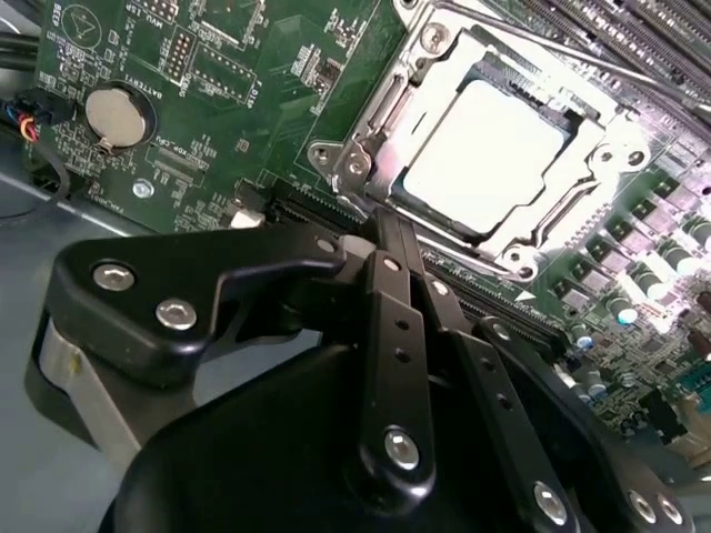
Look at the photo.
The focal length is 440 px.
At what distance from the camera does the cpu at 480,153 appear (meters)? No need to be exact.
0.15 m.
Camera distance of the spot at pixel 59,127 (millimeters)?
156 mm.
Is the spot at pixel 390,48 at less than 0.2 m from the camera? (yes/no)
Yes.
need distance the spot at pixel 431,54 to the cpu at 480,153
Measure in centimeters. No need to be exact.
3 cm.
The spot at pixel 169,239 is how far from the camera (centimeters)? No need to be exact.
9 cm.
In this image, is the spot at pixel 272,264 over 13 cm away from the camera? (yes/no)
No.
